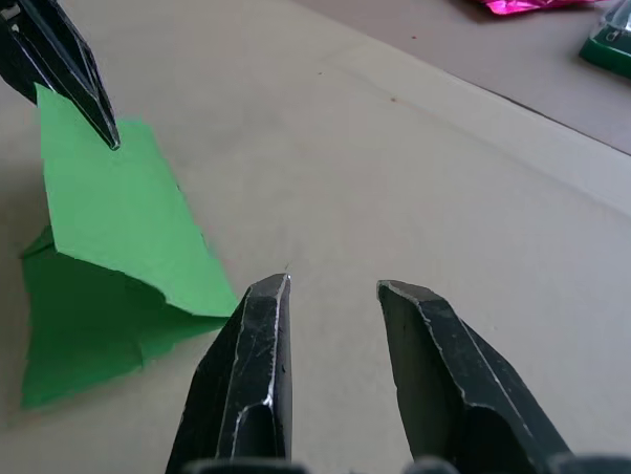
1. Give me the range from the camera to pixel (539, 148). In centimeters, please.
23.0 cm
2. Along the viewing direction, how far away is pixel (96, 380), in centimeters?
13.6 cm
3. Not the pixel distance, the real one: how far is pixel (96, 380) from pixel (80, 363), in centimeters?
1.0 cm
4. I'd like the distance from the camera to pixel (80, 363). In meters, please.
0.139 m
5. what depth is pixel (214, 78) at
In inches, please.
9.9 in
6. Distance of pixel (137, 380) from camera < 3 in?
no
